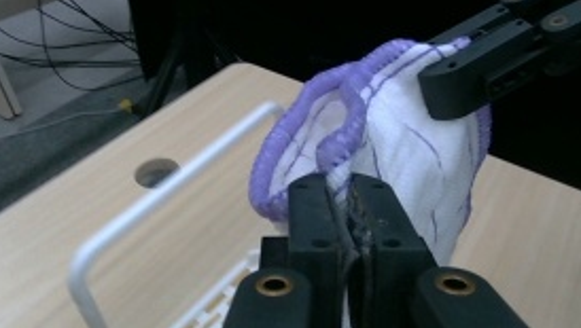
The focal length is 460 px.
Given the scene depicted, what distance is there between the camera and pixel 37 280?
40.5 centimetres

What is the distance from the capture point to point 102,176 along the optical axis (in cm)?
50.4

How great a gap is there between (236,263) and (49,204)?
0.209 meters

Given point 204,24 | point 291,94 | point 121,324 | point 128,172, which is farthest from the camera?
point 204,24

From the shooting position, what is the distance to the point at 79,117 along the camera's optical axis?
1.616m

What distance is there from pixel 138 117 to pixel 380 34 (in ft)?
2.965

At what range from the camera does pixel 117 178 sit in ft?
1.650

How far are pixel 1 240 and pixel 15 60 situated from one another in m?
1.730

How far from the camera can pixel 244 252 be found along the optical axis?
1.413 feet

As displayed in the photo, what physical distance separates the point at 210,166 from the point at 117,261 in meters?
0.147

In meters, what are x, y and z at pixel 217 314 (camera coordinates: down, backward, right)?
(0.122, -0.370, -0.059)

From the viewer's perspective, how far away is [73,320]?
0.376m

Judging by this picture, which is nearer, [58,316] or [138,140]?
[58,316]

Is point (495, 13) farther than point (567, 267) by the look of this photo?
No

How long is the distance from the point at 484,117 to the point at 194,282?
30.6 centimetres

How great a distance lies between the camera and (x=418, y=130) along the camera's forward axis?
0.161 m

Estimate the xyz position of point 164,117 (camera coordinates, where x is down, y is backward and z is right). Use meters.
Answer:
(-0.059, -0.587, -0.159)

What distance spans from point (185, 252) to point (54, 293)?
115 millimetres

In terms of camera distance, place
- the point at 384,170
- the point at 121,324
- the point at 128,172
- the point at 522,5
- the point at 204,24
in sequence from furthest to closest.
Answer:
the point at 204,24 → the point at 128,172 → the point at 121,324 → the point at 522,5 → the point at 384,170

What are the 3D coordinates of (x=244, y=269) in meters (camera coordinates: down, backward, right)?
(0.093, -0.400, -0.040)

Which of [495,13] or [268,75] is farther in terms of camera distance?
[268,75]

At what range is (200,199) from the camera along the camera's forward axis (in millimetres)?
481

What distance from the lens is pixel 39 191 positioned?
0.486 meters
